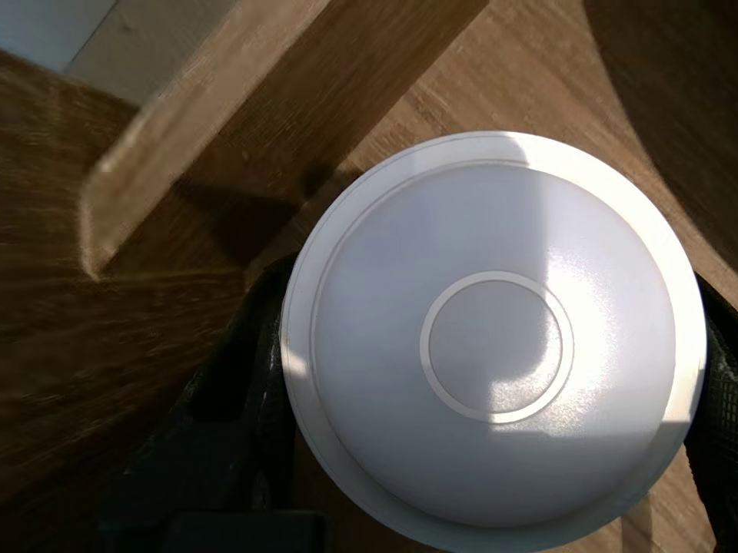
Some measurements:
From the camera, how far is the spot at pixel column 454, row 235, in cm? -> 7.9
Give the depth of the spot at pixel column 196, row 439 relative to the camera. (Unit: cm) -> 6.9
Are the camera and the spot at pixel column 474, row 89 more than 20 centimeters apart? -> no
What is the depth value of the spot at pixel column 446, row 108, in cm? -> 15.1
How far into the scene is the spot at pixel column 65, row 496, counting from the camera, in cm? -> 9.7
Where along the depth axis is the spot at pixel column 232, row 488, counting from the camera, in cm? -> 6.3
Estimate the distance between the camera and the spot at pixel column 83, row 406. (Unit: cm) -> 10.2
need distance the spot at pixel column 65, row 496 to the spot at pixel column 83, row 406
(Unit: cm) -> 1.6
